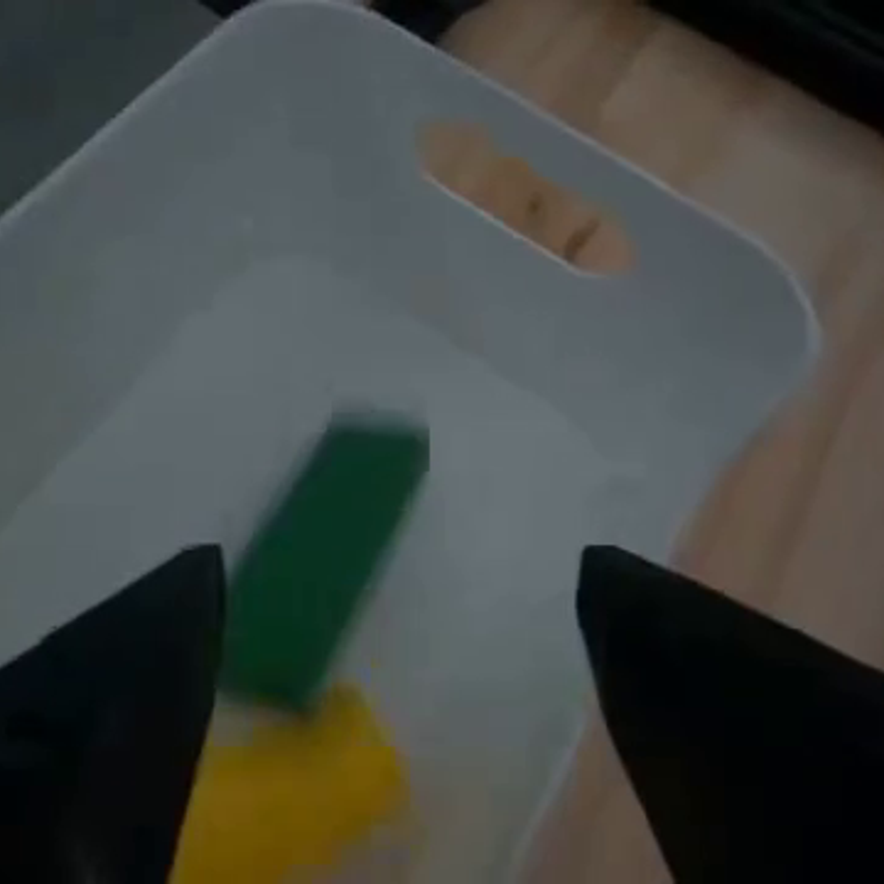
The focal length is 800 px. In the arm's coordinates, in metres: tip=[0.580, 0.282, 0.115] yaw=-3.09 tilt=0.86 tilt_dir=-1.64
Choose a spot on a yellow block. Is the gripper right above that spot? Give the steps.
Yellow block: pixel (293, 784)
Going straight down, the gripper lands at: (342, 695)
Error right in the picture ≈ -0.010 m
Error up in the picture ≈ -0.019 m
Picture right, in the arm's axes = (cos(yaw), sin(yaw)) = (cos(-3.09), sin(-3.09)) = (-0.999, -0.052)
Picture up, in the arm's axes = (-sin(yaw), cos(yaw)) = (0.052, -0.999)
Move = error right × picture right + error up × picture up = -0.010 × (-0.999, -0.052) + (-0.019) × (0.052, -0.999) = (0.009, 0.020) m
Goal = tip + move = (0.580, 0.282) + (0.009, 0.020) = (0.589, 0.302) m
Distance to move = √(0.009² + 0.020²) = 0.022 m
Lined up (within 0.02 m)? 0.022 ≥ 0.02, so no
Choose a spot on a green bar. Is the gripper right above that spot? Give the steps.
Green bar: pixel (325, 553)
Going straight down, the gripper lands at: (342, 695)
Error right in the picture ≈ -0.004 m
Error up in the picture ≈ 0.031 m
Picture right, in the arm's axes = (cos(yaw), sin(yaw)) = (cos(-3.09), sin(-3.09)) = (-0.999, -0.052)
Picture up, in the arm's axes = (-sin(yaw), cos(yaw)) = (0.052, -0.999)
Move = error right × picture right + error up × picture up = -0.004 × (-0.999, -0.052) + 0.031 × (0.052, -0.999) = (0.006, -0.031) m
Goal = tip + move = (0.580, 0.282) + (0.006, -0.031) = (0.586, 0.251) m
Distance to move = √(0.006² + (-0.031)²) = 0.032 m
Lined up (within 0.02 m)? 0.032 ≥ 0.02, so no
